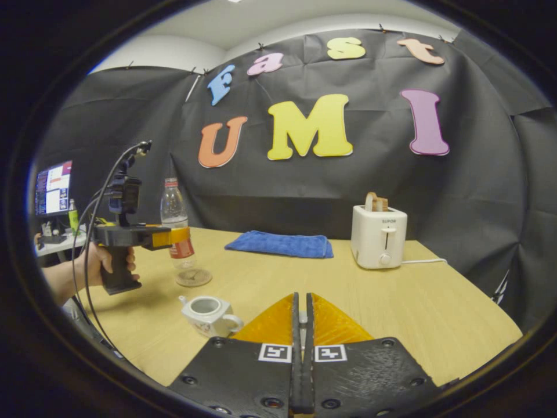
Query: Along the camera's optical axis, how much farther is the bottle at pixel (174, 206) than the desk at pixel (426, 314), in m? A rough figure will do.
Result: Roughly 0.15 meters farther from the camera.
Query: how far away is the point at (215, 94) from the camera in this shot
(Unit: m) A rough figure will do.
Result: 0.93 meters, roughly.
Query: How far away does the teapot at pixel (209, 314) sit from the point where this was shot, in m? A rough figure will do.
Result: Roughly 0.18 meters.
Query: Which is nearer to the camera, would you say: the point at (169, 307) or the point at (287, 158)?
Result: Should be the point at (169, 307).
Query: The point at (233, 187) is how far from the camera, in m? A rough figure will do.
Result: It's about 0.84 meters away.
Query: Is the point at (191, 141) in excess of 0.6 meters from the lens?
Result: Yes
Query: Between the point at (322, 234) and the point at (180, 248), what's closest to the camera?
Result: The point at (180, 248) is the nearer one.
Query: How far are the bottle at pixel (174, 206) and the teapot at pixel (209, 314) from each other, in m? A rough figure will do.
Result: About 0.25 meters.
